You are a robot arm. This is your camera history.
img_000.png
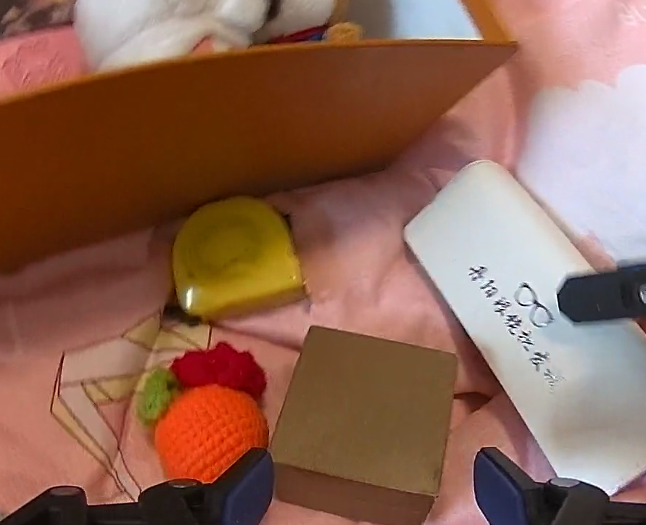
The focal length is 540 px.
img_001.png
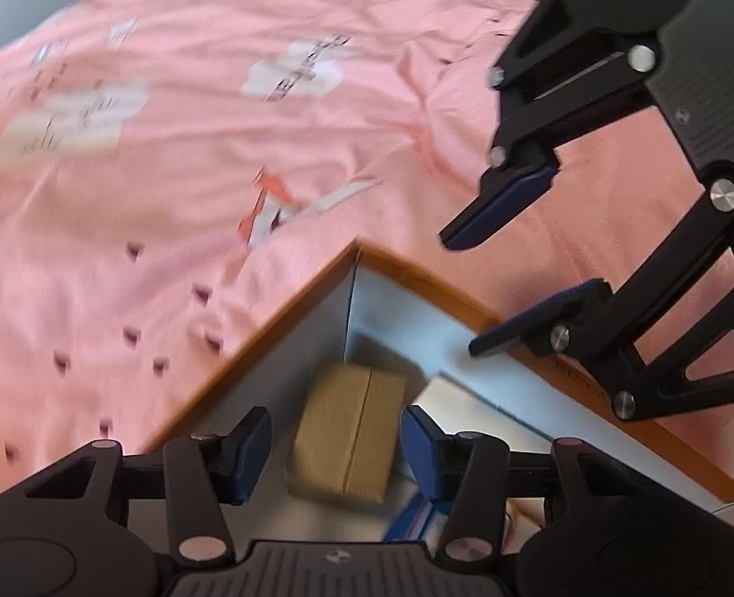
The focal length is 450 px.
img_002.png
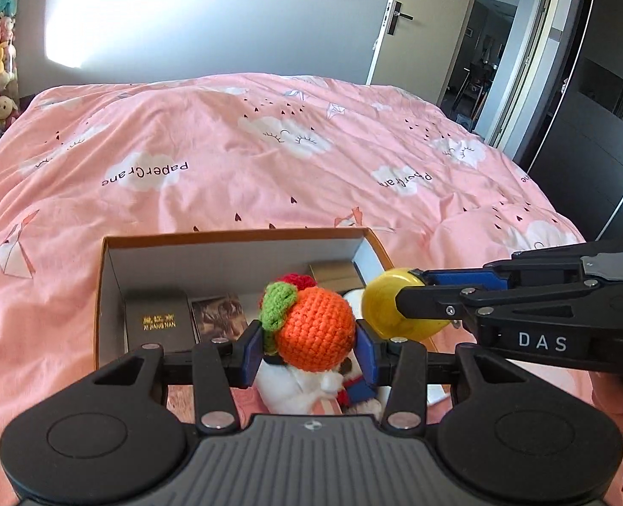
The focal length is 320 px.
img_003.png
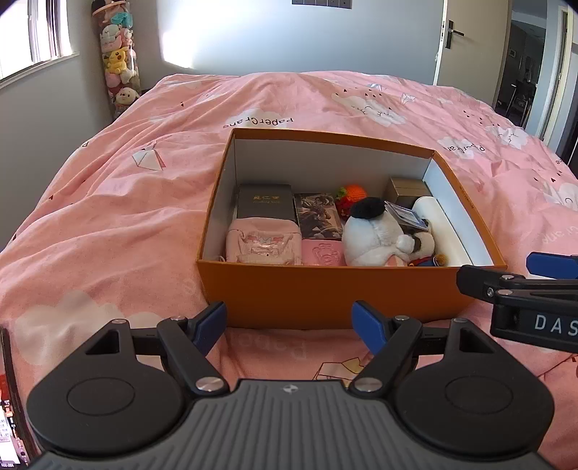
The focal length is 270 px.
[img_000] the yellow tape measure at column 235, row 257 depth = 21.9 centimetres
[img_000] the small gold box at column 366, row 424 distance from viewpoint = 17.4 centimetres
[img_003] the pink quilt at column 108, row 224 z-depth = 24.0 centimetres
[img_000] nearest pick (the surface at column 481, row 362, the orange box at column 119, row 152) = the orange box at column 119, row 152
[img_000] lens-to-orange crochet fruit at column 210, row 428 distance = 16.7 centimetres
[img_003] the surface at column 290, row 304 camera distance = 22.8 centimetres
